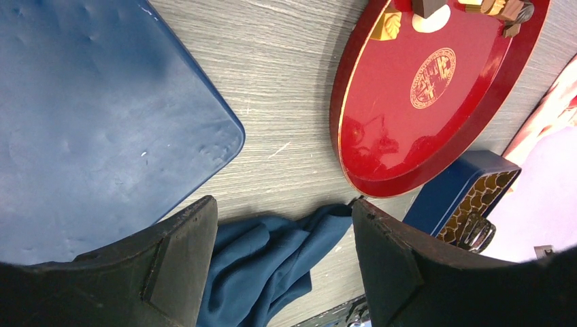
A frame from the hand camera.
For the fingertips to be even with the red tray seen at (403, 129), the arm must advance 182 millimeters.
The side of the gripper that the navy cloth seen at (269, 248) is on is the left.
For alignment with the chocolate seen at (512, 30), the direction of travel is right.
The side-to-side move that centers the gripper on the gold emblem seen at (433, 76) is 166 millimeters right.
Compared with the jaws, the red tray seen at (403, 129) is off to the right.
